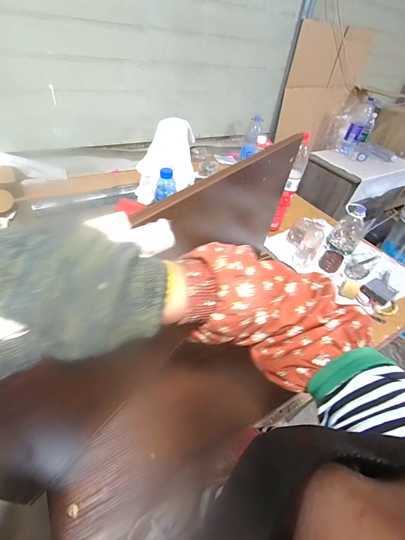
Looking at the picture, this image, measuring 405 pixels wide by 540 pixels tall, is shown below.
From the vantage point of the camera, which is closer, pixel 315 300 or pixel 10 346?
pixel 10 346

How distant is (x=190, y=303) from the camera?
0.681ft

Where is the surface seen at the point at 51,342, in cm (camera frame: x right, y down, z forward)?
(-9.6, 4.6, 16.2)

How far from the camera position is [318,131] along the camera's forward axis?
5.546 ft

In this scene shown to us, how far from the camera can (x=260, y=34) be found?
125.9 centimetres

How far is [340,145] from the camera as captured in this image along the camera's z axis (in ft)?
5.715

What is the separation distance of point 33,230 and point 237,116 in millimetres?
1501

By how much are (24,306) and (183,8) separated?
131.8 centimetres

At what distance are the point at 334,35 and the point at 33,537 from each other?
7.202 feet

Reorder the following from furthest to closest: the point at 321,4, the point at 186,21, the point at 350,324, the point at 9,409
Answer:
the point at 321,4 > the point at 186,21 > the point at 9,409 > the point at 350,324

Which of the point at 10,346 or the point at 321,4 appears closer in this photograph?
the point at 10,346

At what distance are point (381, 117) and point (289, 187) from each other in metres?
1.780

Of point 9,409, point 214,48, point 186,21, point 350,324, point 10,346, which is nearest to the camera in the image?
point 10,346

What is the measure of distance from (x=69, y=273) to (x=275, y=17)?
1655 mm

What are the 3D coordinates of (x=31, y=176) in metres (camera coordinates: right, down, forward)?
(-0.676, -0.369, 1.008)

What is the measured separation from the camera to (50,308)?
0.150 metres

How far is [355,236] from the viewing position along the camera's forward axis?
94.0cm

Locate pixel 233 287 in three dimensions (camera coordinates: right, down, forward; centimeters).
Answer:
(2.7, 1.5, 22.1)

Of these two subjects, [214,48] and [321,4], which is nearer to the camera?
[214,48]

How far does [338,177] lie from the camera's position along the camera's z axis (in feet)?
4.877

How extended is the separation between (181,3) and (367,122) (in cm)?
136.5

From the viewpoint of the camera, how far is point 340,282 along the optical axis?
32.10 inches

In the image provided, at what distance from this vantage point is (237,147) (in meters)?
1.444
